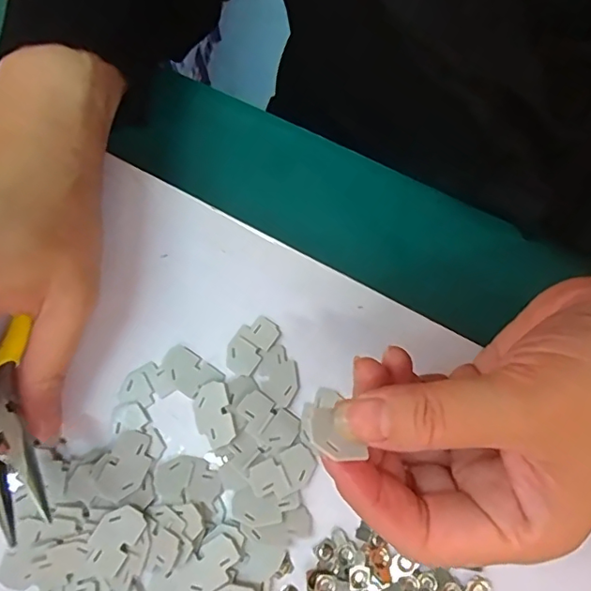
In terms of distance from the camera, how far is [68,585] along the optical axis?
0.22m

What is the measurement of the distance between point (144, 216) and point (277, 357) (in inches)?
3.75

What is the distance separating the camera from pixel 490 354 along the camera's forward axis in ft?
0.68

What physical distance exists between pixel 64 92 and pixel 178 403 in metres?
0.14

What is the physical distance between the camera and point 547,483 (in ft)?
0.52

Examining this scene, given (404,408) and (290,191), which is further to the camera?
(290,191)

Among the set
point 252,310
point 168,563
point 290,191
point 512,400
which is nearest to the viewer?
point 512,400

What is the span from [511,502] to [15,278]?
0.601 feet

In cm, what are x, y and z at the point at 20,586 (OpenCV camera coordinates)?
(-10.7, 11.4, 22.0)

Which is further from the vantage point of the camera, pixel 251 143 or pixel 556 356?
pixel 251 143

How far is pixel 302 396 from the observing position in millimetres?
231

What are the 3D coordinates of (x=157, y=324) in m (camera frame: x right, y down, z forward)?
(-0.062, 0.012, 0.246)

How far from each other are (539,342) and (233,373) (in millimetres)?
129

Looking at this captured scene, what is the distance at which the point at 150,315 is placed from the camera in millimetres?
248

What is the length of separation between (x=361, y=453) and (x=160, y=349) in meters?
0.11

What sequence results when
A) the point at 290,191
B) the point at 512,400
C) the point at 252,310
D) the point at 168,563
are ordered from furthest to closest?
1. the point at 290,191
2. the point at 252,310
3. the point at 168,563
4. the point at 512,400

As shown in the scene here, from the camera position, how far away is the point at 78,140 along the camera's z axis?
22.3 centimetres

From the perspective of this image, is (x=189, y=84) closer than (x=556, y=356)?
No

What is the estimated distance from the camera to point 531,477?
160 mm

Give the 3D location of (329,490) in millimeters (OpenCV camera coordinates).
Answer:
(15, 80, 222)

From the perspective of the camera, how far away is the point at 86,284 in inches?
8.57

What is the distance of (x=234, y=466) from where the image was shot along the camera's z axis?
0.22 meters
